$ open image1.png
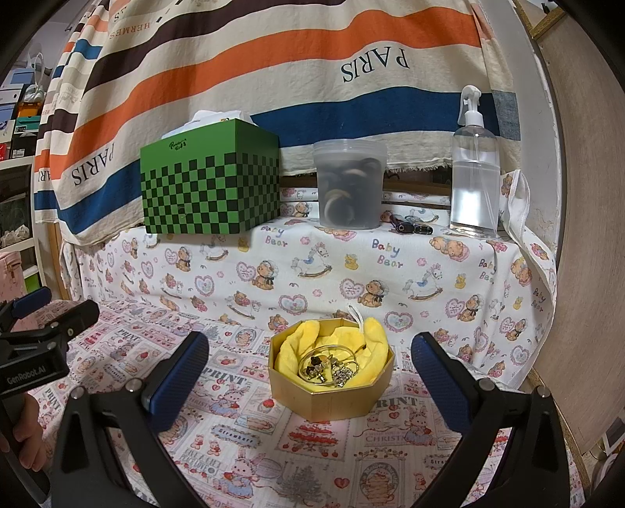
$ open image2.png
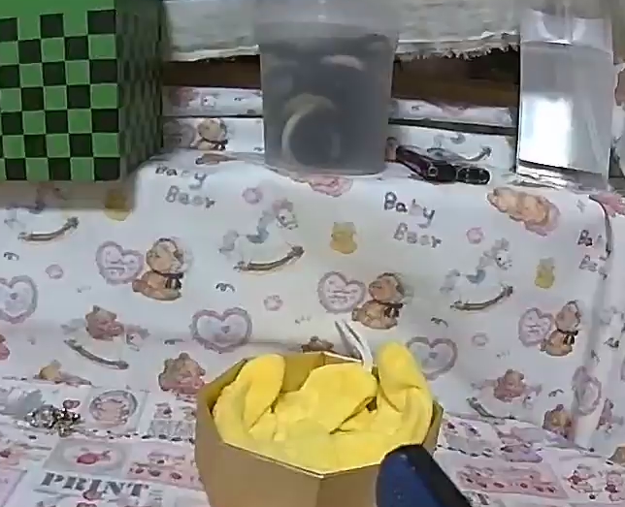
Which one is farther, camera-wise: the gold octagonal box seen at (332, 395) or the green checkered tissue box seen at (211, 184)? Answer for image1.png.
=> the green checkered tissue box
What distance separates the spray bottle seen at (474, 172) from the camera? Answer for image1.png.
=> 0.241 meters
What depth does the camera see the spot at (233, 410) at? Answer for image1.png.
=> 0.182 meters
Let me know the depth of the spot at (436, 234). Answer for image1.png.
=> 0.252 meters
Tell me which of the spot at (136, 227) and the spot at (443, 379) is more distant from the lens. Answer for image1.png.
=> the spot at (136, 227)
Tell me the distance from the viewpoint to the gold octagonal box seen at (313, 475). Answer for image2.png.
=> 0.234 meters
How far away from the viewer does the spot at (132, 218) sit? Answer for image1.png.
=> 0.345 meters
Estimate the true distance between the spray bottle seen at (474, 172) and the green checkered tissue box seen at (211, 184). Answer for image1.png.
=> 0.329 meters
